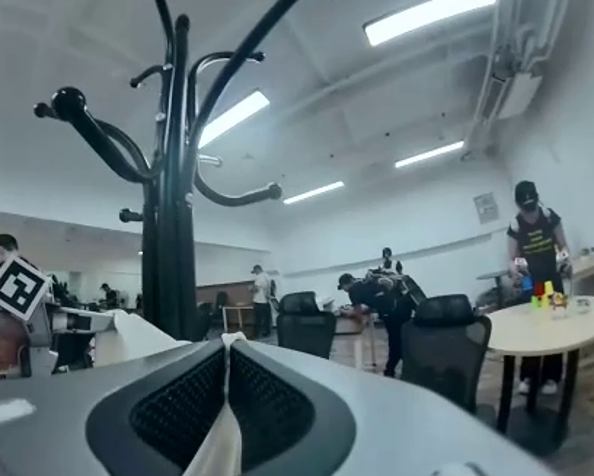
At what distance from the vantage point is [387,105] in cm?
291.9

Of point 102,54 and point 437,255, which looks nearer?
point 102,54

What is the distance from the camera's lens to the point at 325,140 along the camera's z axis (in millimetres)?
3516

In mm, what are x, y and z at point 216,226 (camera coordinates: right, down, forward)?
(-1534, -226, 4002)

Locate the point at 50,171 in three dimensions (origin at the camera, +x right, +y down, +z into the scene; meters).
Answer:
(-2.823, -0.822, 1.470)

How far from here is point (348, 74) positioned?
94.02 inches

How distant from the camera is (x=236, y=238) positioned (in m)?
4.486

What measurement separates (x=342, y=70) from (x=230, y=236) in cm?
343.2

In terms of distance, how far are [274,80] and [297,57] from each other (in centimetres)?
40.0

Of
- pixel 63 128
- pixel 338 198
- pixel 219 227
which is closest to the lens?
pixel 63 128

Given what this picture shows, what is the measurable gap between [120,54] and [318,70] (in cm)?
222.9

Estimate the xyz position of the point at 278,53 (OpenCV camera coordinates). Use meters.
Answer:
(-0.079, -2.008, 1.993)

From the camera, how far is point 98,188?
6.734 ft

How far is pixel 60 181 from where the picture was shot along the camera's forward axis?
5.215 ft

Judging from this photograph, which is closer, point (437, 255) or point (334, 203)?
point (437, 255)

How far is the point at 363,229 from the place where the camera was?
15.291ft

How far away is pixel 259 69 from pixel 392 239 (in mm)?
3754

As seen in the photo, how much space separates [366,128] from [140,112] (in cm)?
331.7

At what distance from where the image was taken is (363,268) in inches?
180.45

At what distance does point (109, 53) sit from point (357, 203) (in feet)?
15.705

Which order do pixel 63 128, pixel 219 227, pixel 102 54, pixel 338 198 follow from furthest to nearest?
pixel 338 198 → pixel 219 227 → pixel 63 128 → pixel 102 54

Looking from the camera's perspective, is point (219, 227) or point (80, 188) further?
point (219, 227)

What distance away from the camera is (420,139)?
3684mm
